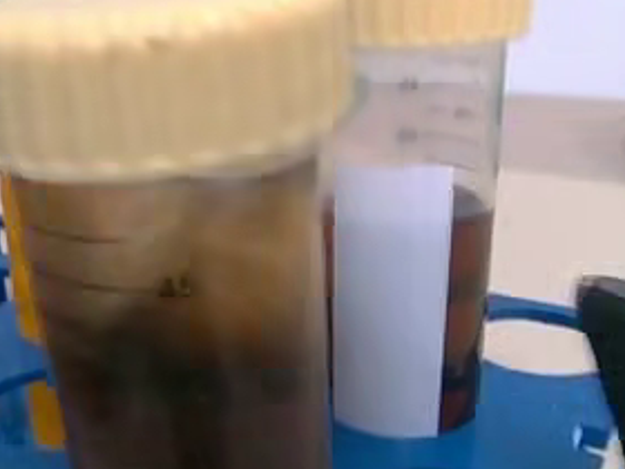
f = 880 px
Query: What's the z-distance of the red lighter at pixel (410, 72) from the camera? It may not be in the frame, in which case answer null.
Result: null
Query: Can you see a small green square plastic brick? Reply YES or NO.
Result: NO
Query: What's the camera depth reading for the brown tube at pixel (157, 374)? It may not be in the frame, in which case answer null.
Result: 78 mm
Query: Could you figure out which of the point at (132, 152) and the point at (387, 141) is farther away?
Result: The point at (387, 141)
